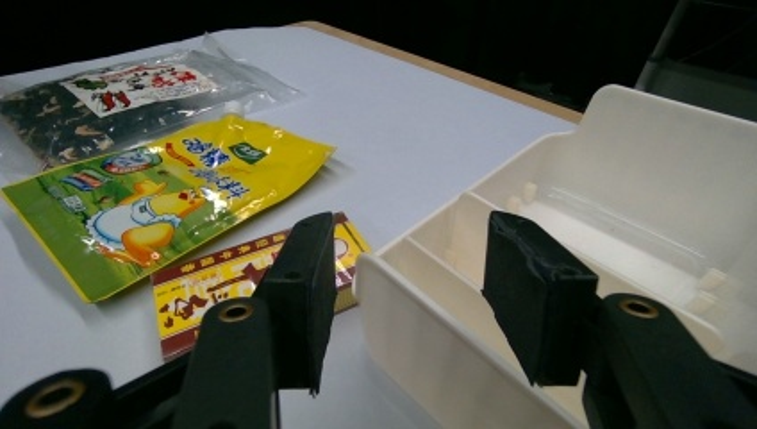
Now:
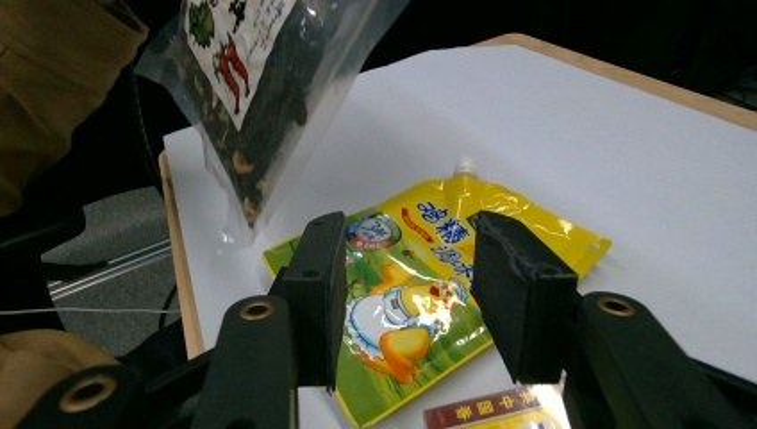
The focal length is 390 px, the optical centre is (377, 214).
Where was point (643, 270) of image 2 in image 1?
[368, 170]
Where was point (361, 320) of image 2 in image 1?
[105, 224]
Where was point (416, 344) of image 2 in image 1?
[160, 235]
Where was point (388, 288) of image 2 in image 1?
[137, 199]
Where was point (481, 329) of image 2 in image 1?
[225, 218]
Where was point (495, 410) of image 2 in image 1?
[215, 261]
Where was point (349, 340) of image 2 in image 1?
[90, 239]
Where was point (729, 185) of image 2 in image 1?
[438, 114]
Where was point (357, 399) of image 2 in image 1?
[94, 284]
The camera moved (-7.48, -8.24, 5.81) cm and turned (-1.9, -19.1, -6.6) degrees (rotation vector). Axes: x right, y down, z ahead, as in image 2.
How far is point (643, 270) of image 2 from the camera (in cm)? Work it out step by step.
In image 1: (368, 170)
Lens distortion: small
Corrected for the turn = (368, 170) rotated by (1.9, 19.1, 6.6) degrees = (508, 161)
Disparity in x = 508 - 643 = -135 px
Pixels from centre = 508 - 377 = 131 px
Depth = (focal length * move right - pixels from centre * move ahead) / disparity = (390 * (-7.48) - 131 * 5.81) / (-135) = (-2917.2 - 761.11) / (-135) = -3678.31 / (-135) = 27.2 cm
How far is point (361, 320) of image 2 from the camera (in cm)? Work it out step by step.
In image 1: (105, 224)
Lens distortion: small
Corrected for the turn = (105, 224) rotated by (1.9, 19.1, 6.6) degrees = (268, 191)
Disparity in y = 191 - 320 = -129 px
Pixels from centre = 191 - 214 = -23 px
Depth = (focal length * move down - pixels from centre * move ahead) / disparity = (390 * (-8.24) - (-23) * 5.81) / (-129) = (-3213.6 - (-133.63)) / (-129) = -3079.97 / (-129) = 23.9 cm
